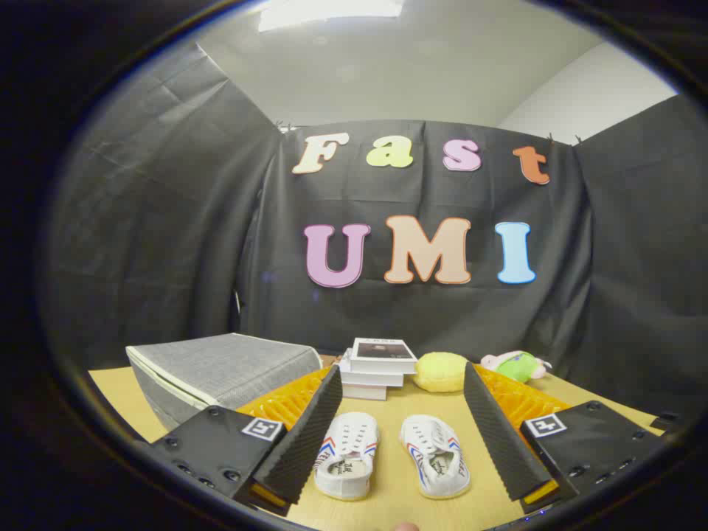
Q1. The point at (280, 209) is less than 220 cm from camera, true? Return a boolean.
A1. True

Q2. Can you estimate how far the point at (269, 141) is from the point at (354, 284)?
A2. 94.4 cm

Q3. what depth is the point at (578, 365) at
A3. 61.6 cm

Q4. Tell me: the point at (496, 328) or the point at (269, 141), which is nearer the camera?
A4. The point at (496, 328)

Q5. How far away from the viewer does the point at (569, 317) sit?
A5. 68.4 cm

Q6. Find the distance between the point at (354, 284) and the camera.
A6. 95.5 cm

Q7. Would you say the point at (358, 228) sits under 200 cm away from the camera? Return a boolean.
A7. True

